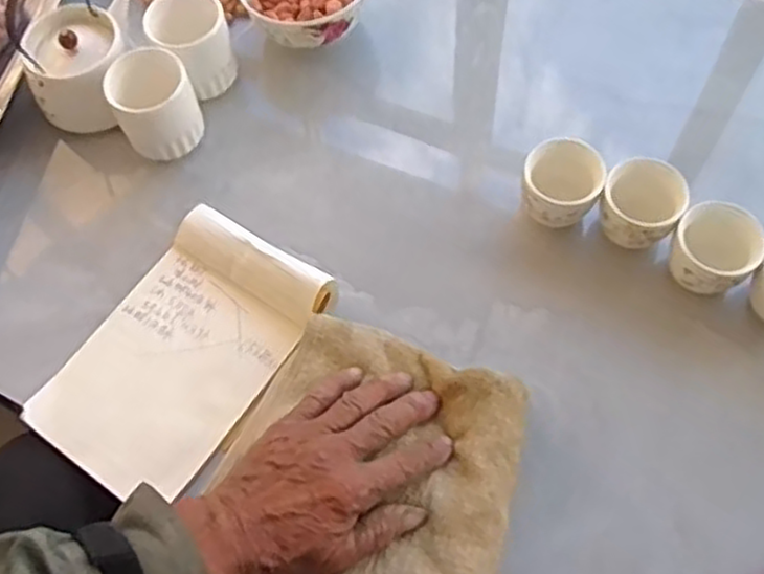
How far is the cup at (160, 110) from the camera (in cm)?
61.0
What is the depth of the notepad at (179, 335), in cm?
54.3
